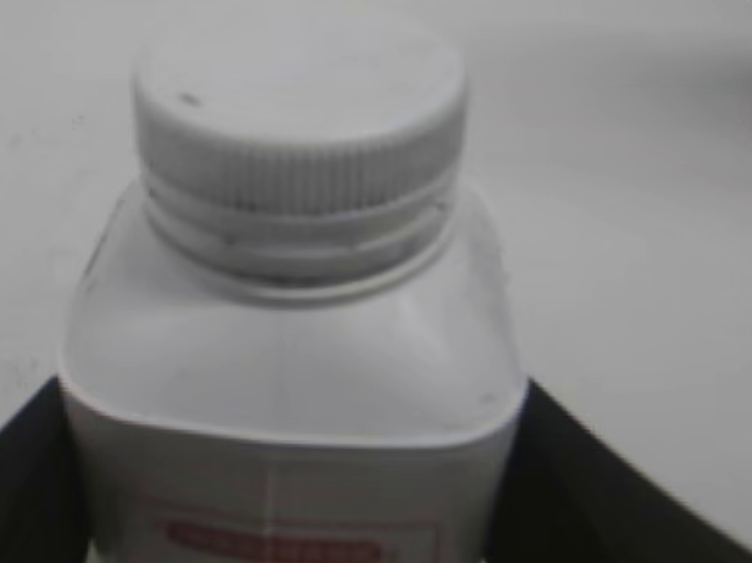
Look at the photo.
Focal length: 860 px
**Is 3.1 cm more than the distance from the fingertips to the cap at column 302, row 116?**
no

